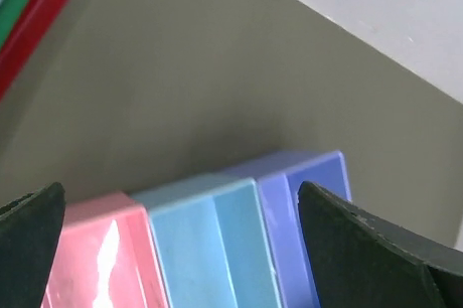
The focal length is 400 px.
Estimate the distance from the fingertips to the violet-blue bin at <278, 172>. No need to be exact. Approx. 5 inches
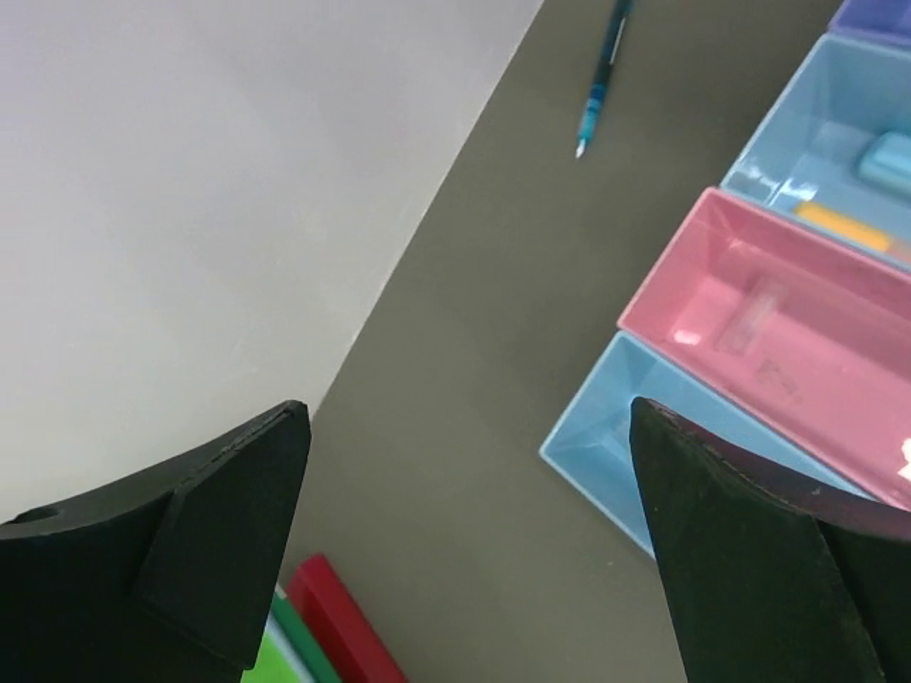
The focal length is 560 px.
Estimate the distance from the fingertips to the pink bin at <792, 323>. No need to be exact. Approx. 8 inches
